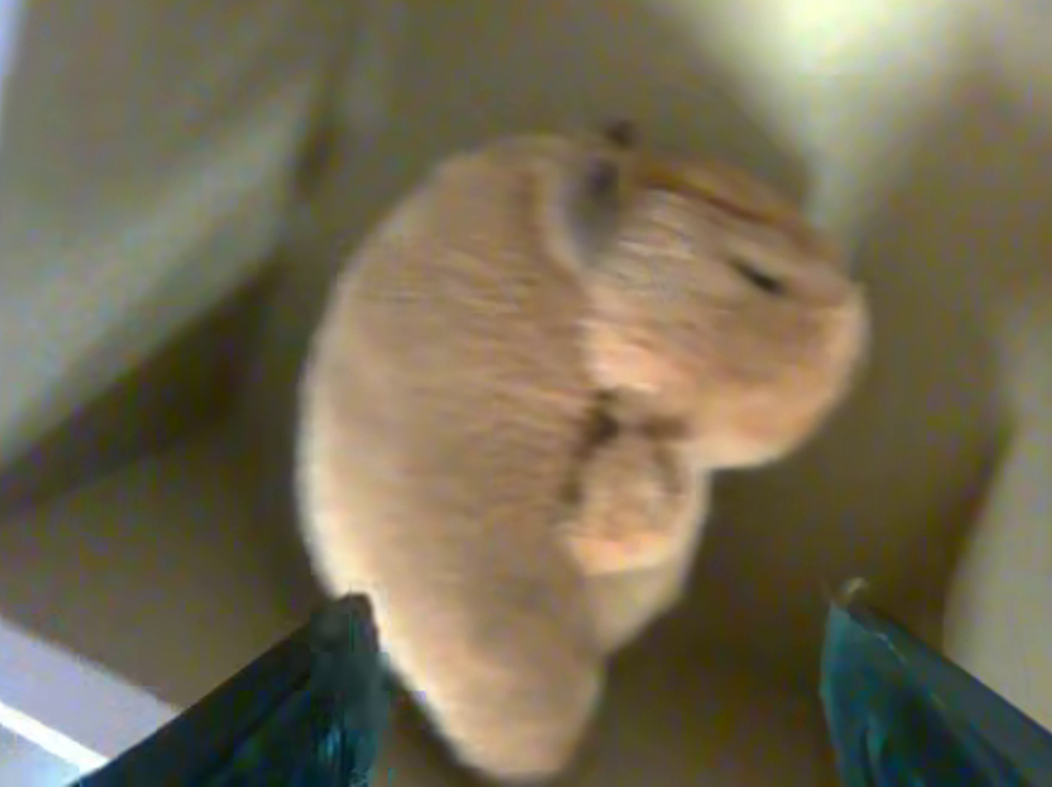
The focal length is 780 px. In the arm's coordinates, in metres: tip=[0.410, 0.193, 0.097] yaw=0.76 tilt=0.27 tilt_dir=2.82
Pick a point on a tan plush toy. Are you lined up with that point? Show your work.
Tan plush toy: at (547, 451)
Where the gripper would land: (636, 534)
Offset right in the picture ≈ -0.016 m
Offset up in the picture ≈ 0.012 m
Picture right, in the arm's axes = (cos(yaw), sin(yaw)) = (cos(0.76), sin(0.76)) = (0.725, 0.689)
Picture up, in the arm's axes = (-sin(yaw), cos(yaw)) = (-0.689, 0.725)
Move = offset right × picture right + offset up × picture up = -0.016 × (0.725, 0.689) + 0.012 × (-0.689, 0.725) = (-0.020, -0.002) m
Target = tip + move = (0.410, 0.193) + (-0.020, -0.002) = (0.390, 0.191) m
Length of the move = √((-0.020)² + (-0.002)²) = 0.02010 m
Lined up (within 0.02 m)? 0.02010 ≥ 0.02, so no
